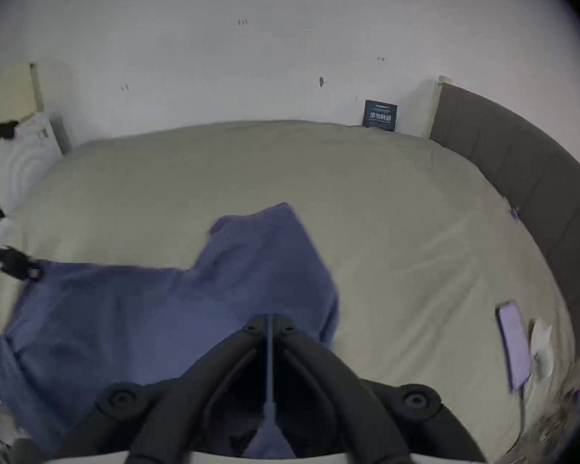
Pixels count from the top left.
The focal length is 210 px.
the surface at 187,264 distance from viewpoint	274 mm
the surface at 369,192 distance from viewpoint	424 mm
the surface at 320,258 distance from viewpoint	299 mm
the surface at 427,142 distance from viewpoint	747 mm
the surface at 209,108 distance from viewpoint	790 mm
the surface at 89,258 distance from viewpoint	250 mm
